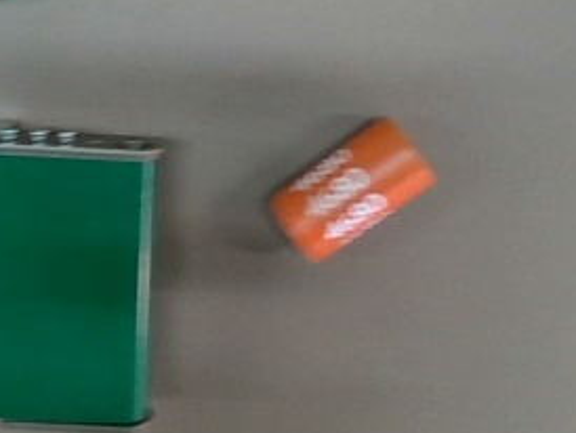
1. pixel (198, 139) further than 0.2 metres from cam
Yes.
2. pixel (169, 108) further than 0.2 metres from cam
Yes.
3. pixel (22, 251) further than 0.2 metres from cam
Yes.
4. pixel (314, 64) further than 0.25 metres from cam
Yes.
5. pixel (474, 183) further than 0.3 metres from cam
Yes.
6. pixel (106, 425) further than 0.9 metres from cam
No.
